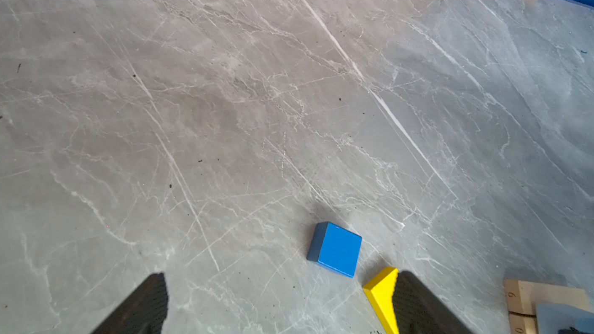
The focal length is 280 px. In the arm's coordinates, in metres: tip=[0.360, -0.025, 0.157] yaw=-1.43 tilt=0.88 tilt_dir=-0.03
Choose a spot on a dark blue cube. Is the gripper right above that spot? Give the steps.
Dark blue cube: pixel (335, 243)
Where the gripper would land: (240, 269)
Gap right in the picture ≈ 0.068 m
Gap up in the picture ≈ 0.018 m
Picture right, in the arm's axes = (cos(yaw), sin(yaw)) = (cos(-1.43), sin(-1.43)) = (0.140, -0.990)
Picture up, in the arm's axes = (-sin(yaw), cos(yaw)) = (0.990, 0.140)
Move = gap right × picture right + gap up × picture up = 0.068 × (0.140, -0.990) + 0.018 × (0.990, 0.140) = (0.027, -0.065) m
New position = tip + move = (0.360, -0.025) + (0.027, -0.065) = (0.387, -0.090) m
Distance to move = √(0.027² + (-0.065)²) = 0.070 m
Lined up (within 0.02 m)? 0.070 ≥ 0.02, so no
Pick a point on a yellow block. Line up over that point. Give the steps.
Yellow block: pixel (380, 287)
Where the gripper would land: (240, 269)
Gap right in the picture ≈ 0.110 m
Gap up in the picture ≈ -0.013 m
Picture right, in the arm's axes = (cos(yaw), sin(yaw)) = (cos(-1.43), sin(-1.43)) = (0.140, -0.990)
Picture up, in the arm's axes = (-sin(yaw), cos(yaw)) = (0.990, 0.140)
Move = gap right × picture right + gap up × picture up = 0.110 × (0.140, -0.990) + (-0.013) × (0.990, 0.140) = (0.003, -0.111) m
New position = tip + move = (0.360, -0.025) + (0.003, -0.111) = (0.363, -0.136) m
Distance to move = √(0.003² + (-0.111)²) = 0.111 m
Already lined up (within 0.02 m)? 0.111 ≥ 0.02, so no
